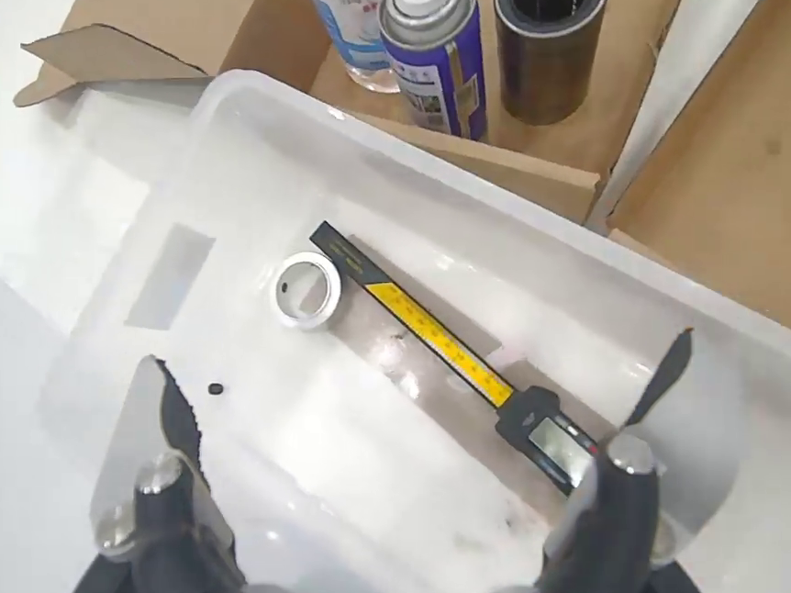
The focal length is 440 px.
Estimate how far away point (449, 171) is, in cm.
17.0
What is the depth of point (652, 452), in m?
0.081
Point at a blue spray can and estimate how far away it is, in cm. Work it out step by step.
Pixel: (431, 45)
Edge pixels: (381, 45), (481, 36)
Apparent span = sqrt((481 - 381)^2 + (45 - 36)^2) = 100 px
Actual span ≈ 4.4 cm
Distance = focal length * actual span / apparent span = 440 * 4.4 / 100 = 19.4 cm
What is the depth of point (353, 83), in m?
0.293
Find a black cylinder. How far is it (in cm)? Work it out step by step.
Pixel: (551, 37)
Edge pixels: (497, 37), (598, 37)
Apparent span = 598 - 497 = 101 px
Actual span ≈ 4.7 cm
Distance = focal length * actual span / apparent span = 440 * 4.7 / 101 = 20.5 cm
